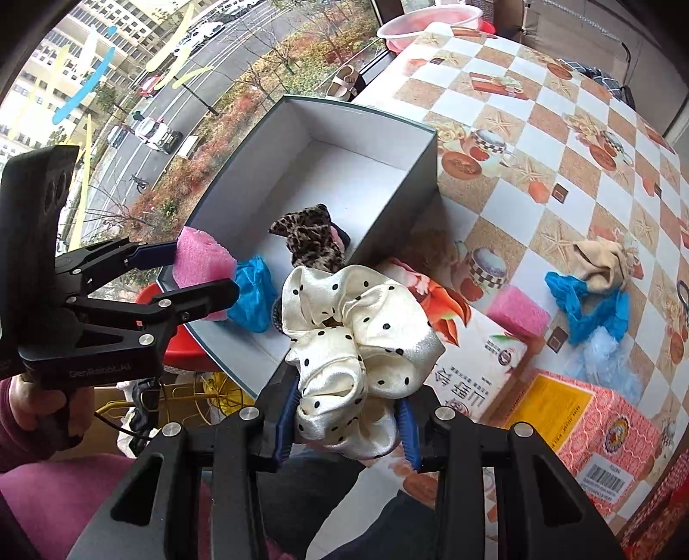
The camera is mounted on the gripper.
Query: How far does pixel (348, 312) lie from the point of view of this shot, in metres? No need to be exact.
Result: Around 0.10 m.
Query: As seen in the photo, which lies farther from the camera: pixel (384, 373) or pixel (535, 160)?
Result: Pixel (535, 160).
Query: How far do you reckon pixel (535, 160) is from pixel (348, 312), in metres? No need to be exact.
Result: Around 0.34 m.
